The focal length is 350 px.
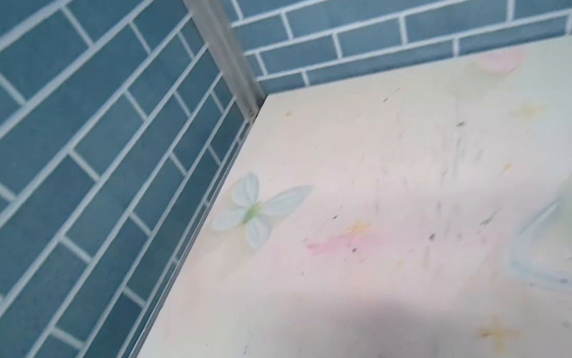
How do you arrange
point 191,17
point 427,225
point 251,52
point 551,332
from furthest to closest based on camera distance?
point 251,52 > point 191,17 > point 427,225 > point 551,332

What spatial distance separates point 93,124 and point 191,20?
0.22m

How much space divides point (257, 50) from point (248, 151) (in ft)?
0.59

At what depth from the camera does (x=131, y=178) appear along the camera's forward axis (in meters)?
0.41

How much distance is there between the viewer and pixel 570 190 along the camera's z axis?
25.5 cm

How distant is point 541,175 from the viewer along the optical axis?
0.28m

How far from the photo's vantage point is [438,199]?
0.30 m

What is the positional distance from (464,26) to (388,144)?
0.661ft

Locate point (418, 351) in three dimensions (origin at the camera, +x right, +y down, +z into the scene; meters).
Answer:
(0.090, 0.109, 0.221)

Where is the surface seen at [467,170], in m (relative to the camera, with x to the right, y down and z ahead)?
(0.167, -0.005, 0.309)

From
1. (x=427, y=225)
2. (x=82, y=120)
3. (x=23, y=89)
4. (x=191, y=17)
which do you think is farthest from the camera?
(x=191, y=17)

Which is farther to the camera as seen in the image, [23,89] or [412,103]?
[412,103]

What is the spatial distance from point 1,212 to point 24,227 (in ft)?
0.07

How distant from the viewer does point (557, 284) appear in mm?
214

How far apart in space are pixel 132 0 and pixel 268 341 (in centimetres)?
38.2

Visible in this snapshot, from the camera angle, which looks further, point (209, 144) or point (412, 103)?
point (209, 144)

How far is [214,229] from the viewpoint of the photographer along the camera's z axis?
394 millimetres

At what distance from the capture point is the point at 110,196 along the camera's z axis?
15.10 inches

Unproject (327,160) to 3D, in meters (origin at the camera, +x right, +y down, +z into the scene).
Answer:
(0.048, -0.016, 0.398)

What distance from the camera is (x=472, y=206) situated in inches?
11.08

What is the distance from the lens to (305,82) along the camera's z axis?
22.94 inches

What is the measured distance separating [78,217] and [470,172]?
0.37 m

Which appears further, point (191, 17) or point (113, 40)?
point (191, 17)
